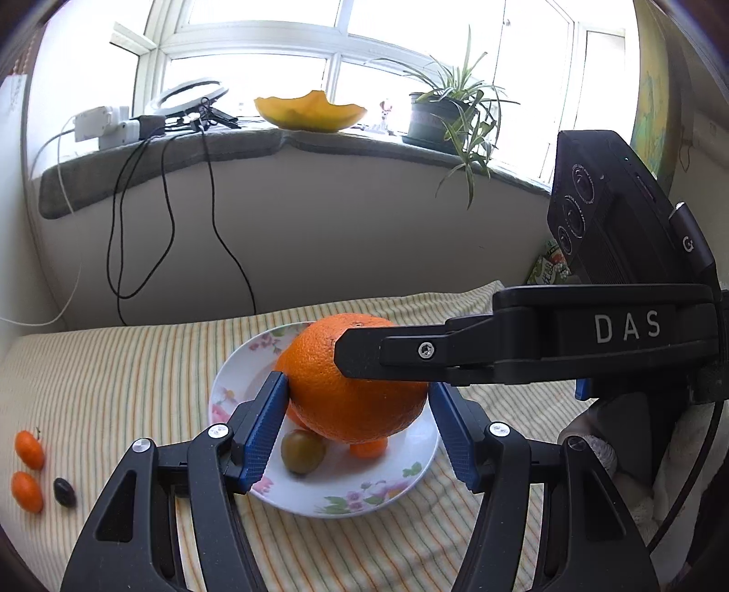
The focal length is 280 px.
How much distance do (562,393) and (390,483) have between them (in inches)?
10.18

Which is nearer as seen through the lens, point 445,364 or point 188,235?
point 445,364

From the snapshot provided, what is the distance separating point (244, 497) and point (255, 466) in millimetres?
132

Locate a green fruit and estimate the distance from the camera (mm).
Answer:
[302, 451], 167 mm

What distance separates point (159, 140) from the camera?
260mm

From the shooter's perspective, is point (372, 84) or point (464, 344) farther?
point (372, 84)

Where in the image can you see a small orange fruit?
(368, 449)

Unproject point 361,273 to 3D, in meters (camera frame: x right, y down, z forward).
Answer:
(0.004, -0.054, 0.520)

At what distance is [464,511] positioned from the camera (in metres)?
0.16

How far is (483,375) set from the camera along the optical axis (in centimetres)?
6.4

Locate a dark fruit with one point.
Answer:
(65, 492)

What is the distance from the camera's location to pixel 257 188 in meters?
0.36

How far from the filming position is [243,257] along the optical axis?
16.22 inches

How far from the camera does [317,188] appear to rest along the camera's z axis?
1.284ft

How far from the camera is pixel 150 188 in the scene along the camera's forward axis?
0.922ft

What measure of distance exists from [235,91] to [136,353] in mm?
1068

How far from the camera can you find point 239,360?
0.22 metres

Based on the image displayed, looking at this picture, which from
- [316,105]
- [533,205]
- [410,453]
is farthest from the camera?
[533,205]

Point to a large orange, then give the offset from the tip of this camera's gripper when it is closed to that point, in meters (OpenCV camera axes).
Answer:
[356,392], offset (-0.001, 0.000, -0.025)

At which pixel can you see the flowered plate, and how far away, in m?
(346,503), 0.143 m

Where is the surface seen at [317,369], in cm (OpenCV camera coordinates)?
(-1.7, 2.7, 11.2)

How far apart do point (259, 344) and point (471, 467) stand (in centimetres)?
21.0
